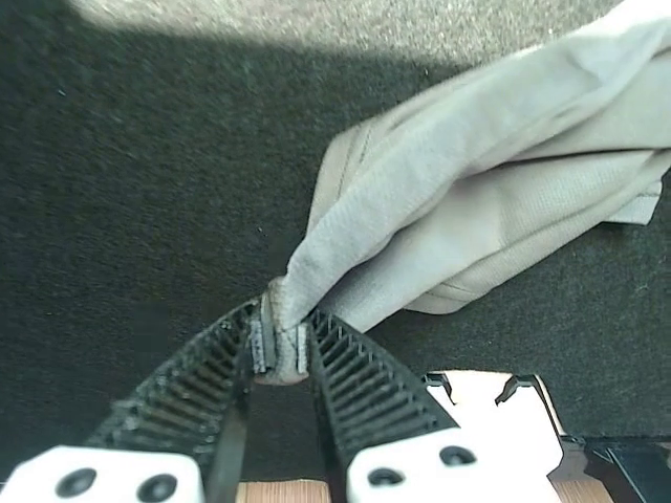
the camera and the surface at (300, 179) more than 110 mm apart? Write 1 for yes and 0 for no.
1
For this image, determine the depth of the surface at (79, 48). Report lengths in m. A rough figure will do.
Estimated at 0.18 m.
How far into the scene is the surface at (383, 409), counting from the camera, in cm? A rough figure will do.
The surface at (383, 409) sits about 9 cm away.
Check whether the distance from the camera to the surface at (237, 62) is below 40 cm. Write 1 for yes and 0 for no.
1
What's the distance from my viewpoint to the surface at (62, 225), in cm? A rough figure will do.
The surface at (62, 225) sits about 21 cm away.
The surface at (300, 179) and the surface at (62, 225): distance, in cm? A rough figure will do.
Somewhere around 11 cm.
